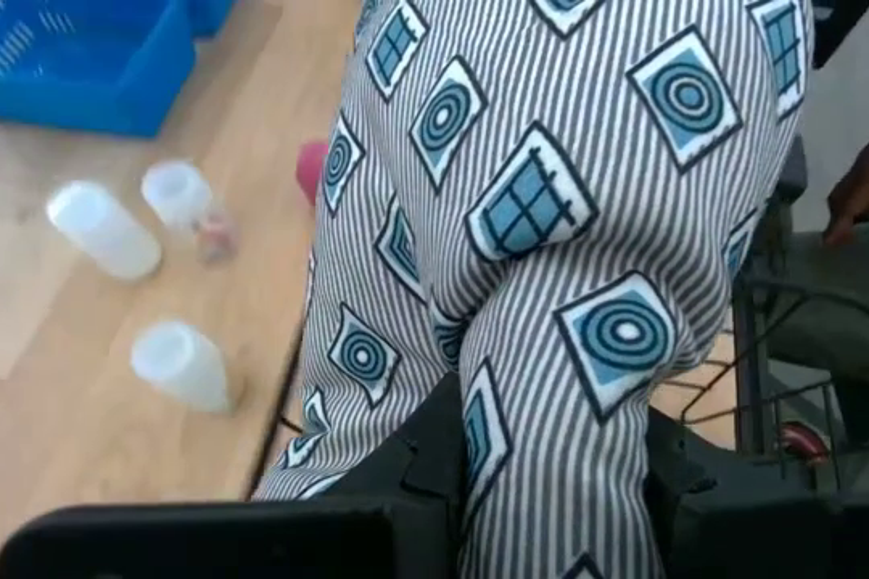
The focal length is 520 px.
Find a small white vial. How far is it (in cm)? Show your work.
Position in the image: (89, 216)
Edges: (85, 251), (126, 210)
Span in the image = sqrt((126 - 85)^2 + (251 - 210)^2) = 58 px
Actual span ≈ 3.3 cm
Distance from the camera = focal length * actual span / span in the image = 520 * 3.3 / 58 = 29.6 cm
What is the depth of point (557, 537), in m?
0.067
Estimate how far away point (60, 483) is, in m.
0.270
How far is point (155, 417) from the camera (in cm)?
28.8
